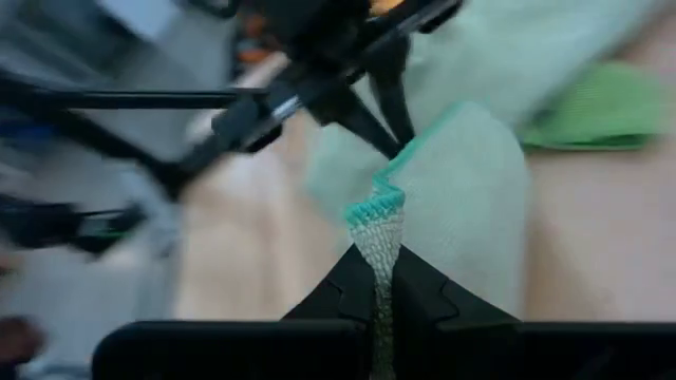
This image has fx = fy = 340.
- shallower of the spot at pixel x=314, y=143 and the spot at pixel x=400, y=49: the spot at pixel x=400, y=49
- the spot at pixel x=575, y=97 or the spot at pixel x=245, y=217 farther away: the spot at pixel x=245, y=217
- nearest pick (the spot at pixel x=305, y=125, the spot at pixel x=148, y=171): the spot at pixel x=305, y=125
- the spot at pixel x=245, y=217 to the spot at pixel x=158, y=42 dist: 214.6 inches
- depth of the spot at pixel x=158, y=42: 189.3 inches
